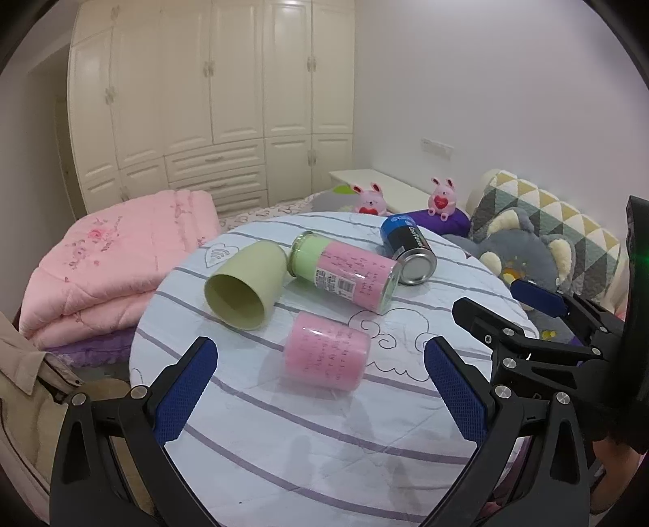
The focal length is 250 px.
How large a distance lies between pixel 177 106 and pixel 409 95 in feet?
5.215

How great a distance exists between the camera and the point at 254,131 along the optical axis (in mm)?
1651

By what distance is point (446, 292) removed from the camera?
1.065 ft

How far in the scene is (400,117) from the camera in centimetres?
140.1

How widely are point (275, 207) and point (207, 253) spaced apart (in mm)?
1274

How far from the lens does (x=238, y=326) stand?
0.276 m

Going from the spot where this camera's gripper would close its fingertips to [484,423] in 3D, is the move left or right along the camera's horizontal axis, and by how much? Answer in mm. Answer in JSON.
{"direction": "right", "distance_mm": 53}

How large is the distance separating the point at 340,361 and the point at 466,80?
1434mm

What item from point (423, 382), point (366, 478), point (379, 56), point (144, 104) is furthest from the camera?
point (379, 56)

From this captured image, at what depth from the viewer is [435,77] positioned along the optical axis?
101.3cm

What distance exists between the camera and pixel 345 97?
1.749 meters

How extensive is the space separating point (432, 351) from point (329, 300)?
217 mm

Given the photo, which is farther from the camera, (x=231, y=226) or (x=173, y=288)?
(x=231, y=226)

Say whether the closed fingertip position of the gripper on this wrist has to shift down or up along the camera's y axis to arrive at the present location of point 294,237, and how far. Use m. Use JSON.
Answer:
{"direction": "up", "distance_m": 0.088}

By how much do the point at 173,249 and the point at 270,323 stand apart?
0.677m

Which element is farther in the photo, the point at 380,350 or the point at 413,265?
the point at 413,265

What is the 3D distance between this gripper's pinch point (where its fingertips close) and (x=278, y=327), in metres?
0.159

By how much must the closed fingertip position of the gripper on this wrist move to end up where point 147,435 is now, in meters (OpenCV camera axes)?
(-0.047, 0.012, -0.086)

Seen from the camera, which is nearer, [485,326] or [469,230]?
[485,326]

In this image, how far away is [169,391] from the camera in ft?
0.219

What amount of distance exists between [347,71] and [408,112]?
77.7 cm

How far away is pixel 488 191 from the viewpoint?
0.828 m

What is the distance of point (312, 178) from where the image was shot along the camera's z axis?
207.4 cm

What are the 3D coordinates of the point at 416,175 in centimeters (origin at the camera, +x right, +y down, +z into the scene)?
(62.8, -58.8, 144.9)

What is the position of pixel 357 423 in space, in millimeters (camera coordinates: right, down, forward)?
(33, 136, 184)

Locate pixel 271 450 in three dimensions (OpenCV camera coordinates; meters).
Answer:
(-0.038, 0.150, 0.161)

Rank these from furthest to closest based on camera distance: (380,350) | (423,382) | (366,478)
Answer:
(380,350)
(423,382)
(366,478)
